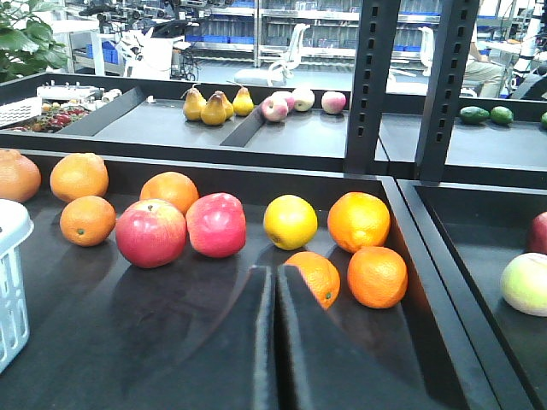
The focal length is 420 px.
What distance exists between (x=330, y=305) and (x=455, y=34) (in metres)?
0.470

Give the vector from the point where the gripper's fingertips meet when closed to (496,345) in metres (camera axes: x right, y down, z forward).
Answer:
(0.205, 0.114, 0.282)

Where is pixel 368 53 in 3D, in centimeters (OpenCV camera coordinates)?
(15.3, -22.8, 70.2)

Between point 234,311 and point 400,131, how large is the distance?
1.270 meters

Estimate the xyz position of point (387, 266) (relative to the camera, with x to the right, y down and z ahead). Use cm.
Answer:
(13.3, 8.9, 50.8)

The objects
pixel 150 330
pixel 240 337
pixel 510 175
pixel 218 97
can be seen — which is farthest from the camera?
pixel 218 97

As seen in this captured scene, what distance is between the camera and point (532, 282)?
0.519 m

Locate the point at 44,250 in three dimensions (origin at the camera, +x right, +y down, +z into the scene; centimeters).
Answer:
(-33.8, 8.6, 62.2)

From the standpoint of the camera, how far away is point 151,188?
668 millimetres

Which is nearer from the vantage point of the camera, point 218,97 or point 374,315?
point 374,315

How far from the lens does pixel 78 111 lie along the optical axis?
1.253 m

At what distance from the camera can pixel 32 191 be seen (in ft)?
2.461

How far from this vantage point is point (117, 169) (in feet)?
2.592

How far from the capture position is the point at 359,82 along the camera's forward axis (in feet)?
2.392

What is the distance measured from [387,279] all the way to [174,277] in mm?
278

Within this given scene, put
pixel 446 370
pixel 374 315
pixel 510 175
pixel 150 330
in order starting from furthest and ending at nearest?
pixel 510 175 → pixel 374 315 → pixel 150 330 → pixel 446 370

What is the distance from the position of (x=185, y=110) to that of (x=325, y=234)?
0.757 m

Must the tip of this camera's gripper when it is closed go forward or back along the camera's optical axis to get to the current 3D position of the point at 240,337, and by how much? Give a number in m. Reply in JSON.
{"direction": "back", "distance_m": 0.041}

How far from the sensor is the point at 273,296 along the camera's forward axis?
100mm

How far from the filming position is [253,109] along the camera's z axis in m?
1.382

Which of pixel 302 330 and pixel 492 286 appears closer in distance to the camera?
pixel 302 330

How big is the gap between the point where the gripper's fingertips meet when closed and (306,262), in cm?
38.9

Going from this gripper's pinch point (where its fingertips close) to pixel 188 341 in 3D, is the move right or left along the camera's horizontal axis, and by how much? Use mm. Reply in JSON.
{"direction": "left", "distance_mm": 96}

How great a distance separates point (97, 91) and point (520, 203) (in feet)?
4.254

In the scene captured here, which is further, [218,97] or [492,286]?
[218,97]

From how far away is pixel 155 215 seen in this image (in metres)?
0.565

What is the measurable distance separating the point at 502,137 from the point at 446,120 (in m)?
0.688
